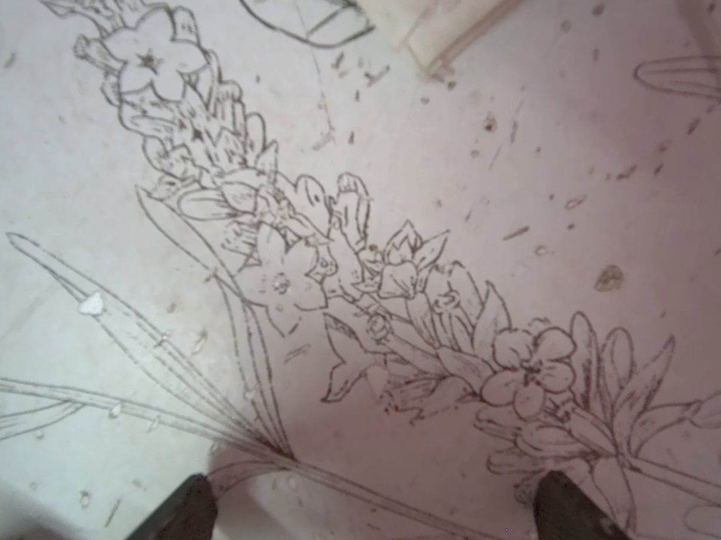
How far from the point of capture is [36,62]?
0.300 ft

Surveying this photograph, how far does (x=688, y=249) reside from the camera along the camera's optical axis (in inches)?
3.48

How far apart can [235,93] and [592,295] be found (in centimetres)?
9.2

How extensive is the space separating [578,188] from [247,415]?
3.61 inches

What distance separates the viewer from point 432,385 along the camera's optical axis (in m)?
0.094

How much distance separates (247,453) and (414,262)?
0.060 m

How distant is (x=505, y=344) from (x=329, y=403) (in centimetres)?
4.4

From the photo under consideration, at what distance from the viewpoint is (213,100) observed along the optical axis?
90mm

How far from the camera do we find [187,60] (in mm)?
90

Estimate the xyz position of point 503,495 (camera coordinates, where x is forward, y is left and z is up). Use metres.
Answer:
(0.096, -0.035, -0.052)

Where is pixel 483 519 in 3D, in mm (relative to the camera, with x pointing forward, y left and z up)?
(97, -31, -58)

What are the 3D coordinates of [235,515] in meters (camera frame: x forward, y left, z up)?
(0.100, 0.031, -0.057)

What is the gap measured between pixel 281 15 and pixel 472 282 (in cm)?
7.0

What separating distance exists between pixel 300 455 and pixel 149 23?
9.9 centimetres

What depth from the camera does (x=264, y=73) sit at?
0.293ft

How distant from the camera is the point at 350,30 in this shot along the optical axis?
87mm

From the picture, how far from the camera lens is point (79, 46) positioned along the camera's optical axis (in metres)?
0.091

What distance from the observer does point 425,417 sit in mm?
95
